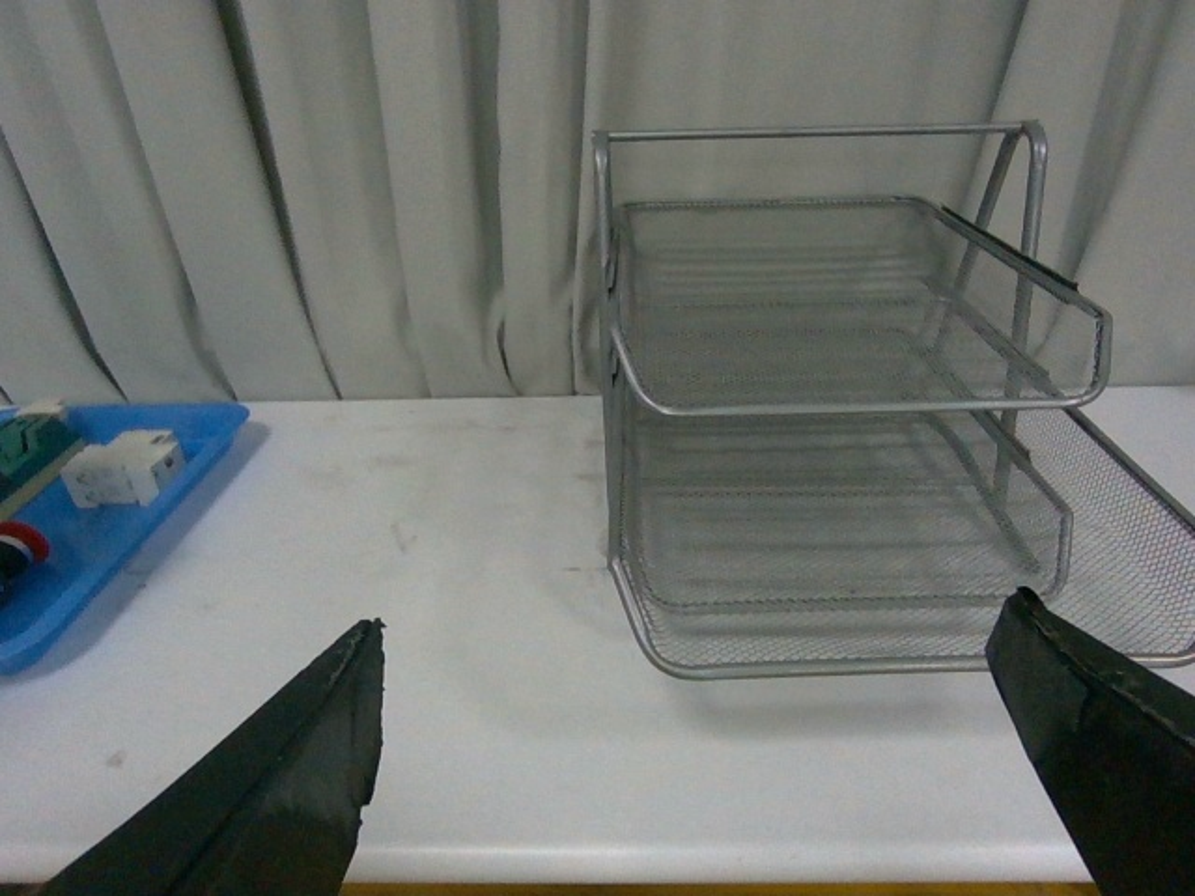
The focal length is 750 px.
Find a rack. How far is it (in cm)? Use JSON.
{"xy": [852, 452], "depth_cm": 62.9}
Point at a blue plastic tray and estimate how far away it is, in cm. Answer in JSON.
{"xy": [94, 542], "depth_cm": 55.8}
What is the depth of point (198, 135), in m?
0.586
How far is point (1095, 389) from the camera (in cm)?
33.9
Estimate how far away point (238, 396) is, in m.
0.736
